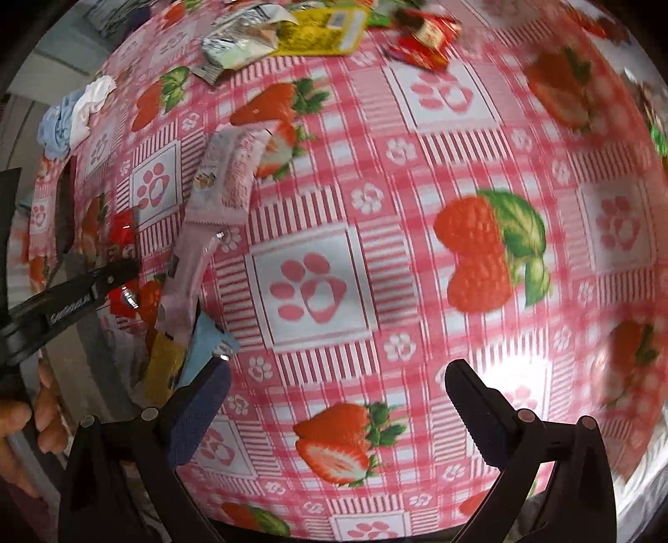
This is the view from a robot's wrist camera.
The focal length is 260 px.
The light blue packet seen at column 207, row 346 is how far from the strawberry-patterned tablecloth seen at column 417, row 208, in centimetres? A rough figure will do.
Answer: 27 centimetres
The long pink packet seen at column 188, row 284 is how far from the point at column 539, row 223, in centimetres? A rough figure will do.
Answer: 40 centimetres
The point at column 499, row 246 is how far from the point at column 337, row 76, in centimetres? A rough figure will do.
Answer: 27 centimetres
The point at column 235, row 377 is how far from the point at column 233, row 112, in centimetres? A rough figure will do.
Answer: 34 centimetres
The point at column 293, row 133 is how far from the point at column 369, row 427, in centimetres? A rough figure will do.
Answer: 34 centimetres
depth of the strawberry-patterned tablecloth seen at column 417, row 208
In centimetres, please. A rough figure will do.
Answer: 24 centimetres
Would you say the light blue packet seen at column 207, row 346 sits under 62 centimetres away from the camera? Answer yes or no.
Answer: yes
How much distance separates the camera from the long pink packet seen at column 188, row 284, in centimetres? A rough figure will do.
Answer: 26 centimetres
